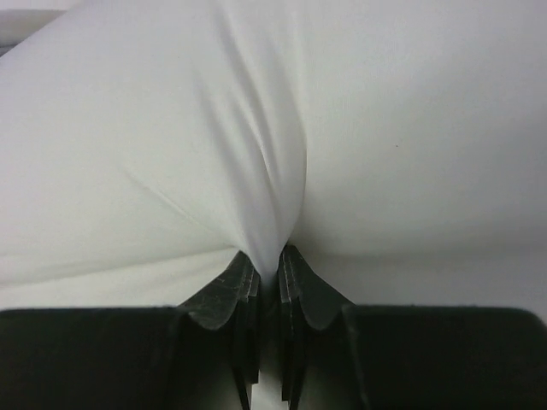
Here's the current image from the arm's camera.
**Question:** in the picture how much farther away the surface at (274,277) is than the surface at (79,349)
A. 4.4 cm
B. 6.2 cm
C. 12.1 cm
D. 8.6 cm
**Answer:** D

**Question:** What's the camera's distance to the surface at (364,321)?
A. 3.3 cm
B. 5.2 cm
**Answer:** A

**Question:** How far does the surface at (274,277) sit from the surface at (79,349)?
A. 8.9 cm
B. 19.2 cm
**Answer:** A

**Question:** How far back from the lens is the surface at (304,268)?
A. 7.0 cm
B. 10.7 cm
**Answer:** B

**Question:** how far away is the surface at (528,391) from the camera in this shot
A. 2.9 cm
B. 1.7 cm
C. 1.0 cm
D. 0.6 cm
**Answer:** A

